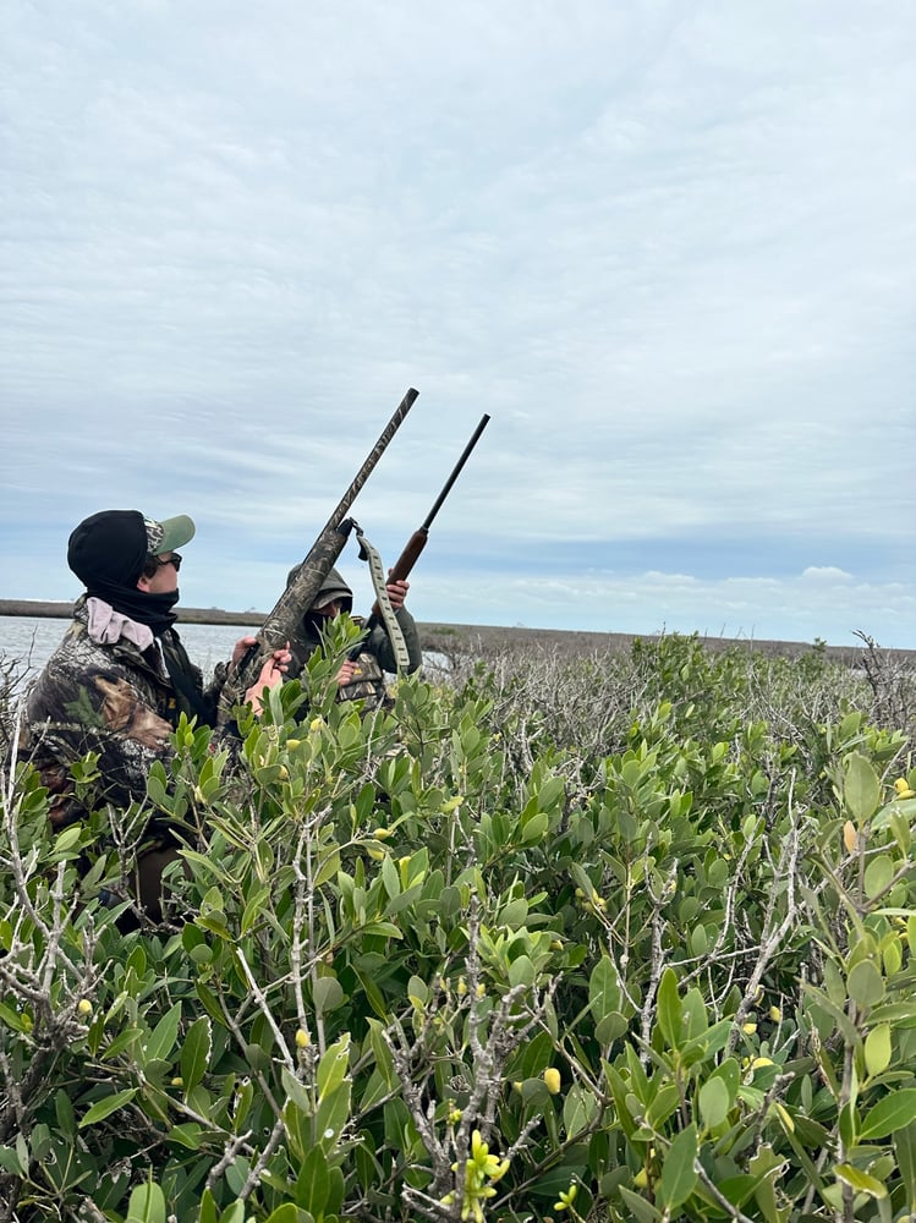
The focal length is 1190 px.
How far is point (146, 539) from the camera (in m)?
2.758
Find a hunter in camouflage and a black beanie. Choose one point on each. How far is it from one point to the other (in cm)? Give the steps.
Hunter in camouflage: at (124, 668), depth: about 263.3 cm
Black beanie: at (109, 549), depth: about 271.6 cm
Gap in the image plane: about 27.3 cm
Depth gap = 271.6 - 263.3 = 8.3 cm
Total distance = sqrt(gap in the image plane^2 + depth gap^2) = sqrt(27.3^2 + 8.3^2) = 28.5 cm
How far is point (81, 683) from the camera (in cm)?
254.1
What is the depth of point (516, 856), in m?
1.668
